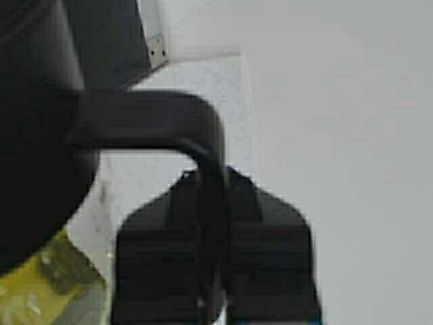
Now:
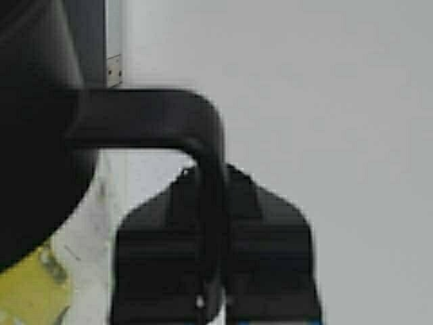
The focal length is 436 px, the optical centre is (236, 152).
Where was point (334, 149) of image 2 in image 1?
[398, 83]
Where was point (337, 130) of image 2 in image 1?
[397, 61]
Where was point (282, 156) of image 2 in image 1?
[341, 102]
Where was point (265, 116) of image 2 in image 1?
[314, 62]
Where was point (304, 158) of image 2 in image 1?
[365, 100]
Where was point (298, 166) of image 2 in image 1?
[360, 109]
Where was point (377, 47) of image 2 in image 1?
out of view
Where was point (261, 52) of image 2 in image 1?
out of view
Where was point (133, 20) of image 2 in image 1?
out of view
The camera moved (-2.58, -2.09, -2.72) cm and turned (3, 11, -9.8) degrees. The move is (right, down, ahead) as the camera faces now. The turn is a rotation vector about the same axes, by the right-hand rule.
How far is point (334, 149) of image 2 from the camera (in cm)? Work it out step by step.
In image 1: (398, 83)
Lens distortion: small
Corrected for the turn = (398, 83) rotated by (-3, -11, 9.8) degrees = (315, 129)
Shift in y = 129 - 149 = -20 px
Pixels from centre = 129 - 152 = -23 px
Depth = (focal length * move down - pixels from centre * move ahead) / shift = (436 * (-2.09) - (-23) * (-2.72)) / (-20) = (-911.24 - 62.56) / (-20) = -973.8 / (-20) = 48.7 cm
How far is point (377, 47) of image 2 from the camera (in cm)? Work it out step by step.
In image 1: out of view, so can't triangulate
Depth by eye ~ 44.1 cm
